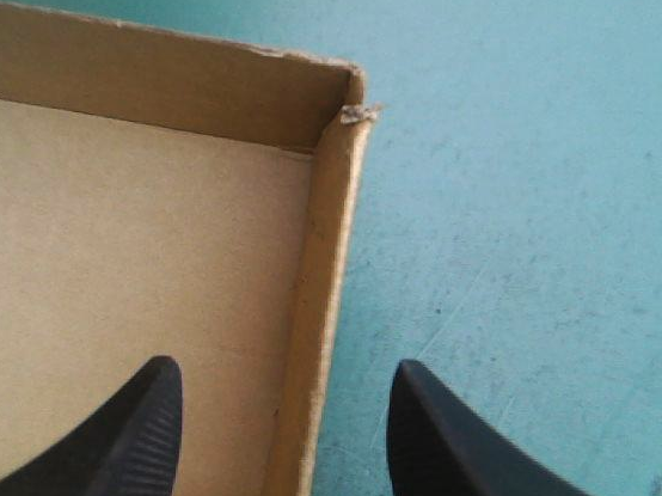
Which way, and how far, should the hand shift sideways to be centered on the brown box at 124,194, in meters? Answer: From here, 0.070 meters left.
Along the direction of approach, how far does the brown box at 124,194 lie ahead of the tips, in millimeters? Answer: It's 149 millimeters.
